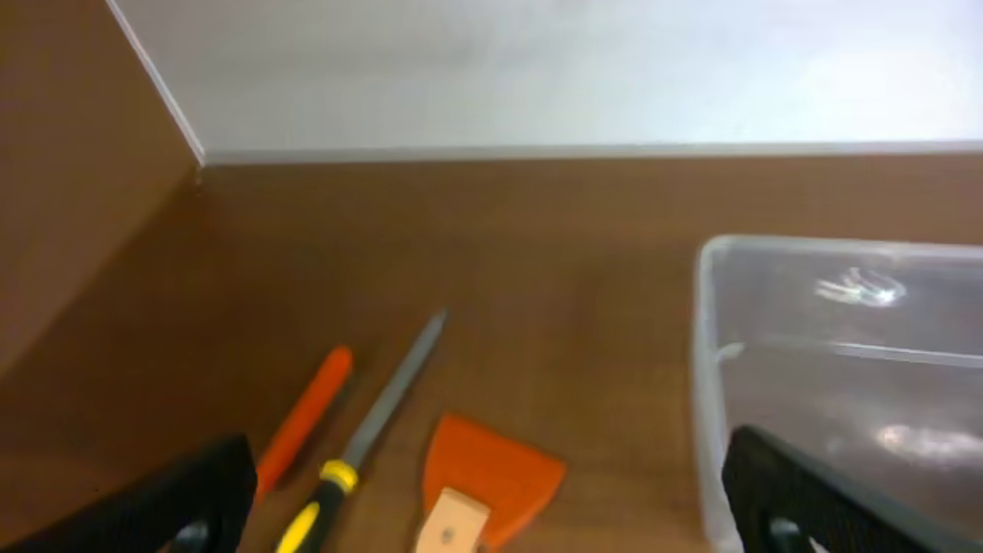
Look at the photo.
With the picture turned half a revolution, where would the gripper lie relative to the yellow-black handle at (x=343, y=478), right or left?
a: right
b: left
b
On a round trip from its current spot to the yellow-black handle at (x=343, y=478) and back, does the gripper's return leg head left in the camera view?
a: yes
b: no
b
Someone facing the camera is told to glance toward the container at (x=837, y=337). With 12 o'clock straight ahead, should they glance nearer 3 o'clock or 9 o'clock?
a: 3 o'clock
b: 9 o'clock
b
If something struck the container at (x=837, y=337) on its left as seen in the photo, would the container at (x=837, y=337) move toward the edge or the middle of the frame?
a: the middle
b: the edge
b
